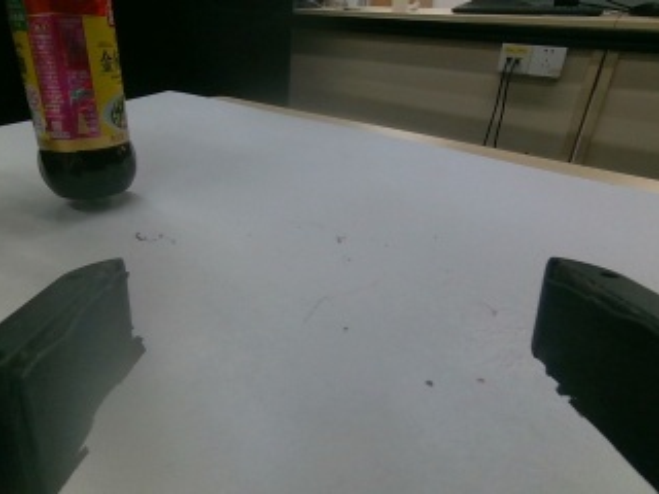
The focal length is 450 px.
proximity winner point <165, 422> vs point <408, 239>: point <165, 422>
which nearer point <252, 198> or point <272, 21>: point <252, 198>
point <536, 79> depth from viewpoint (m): 1.348
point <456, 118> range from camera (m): 1.499
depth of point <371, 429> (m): 0.170
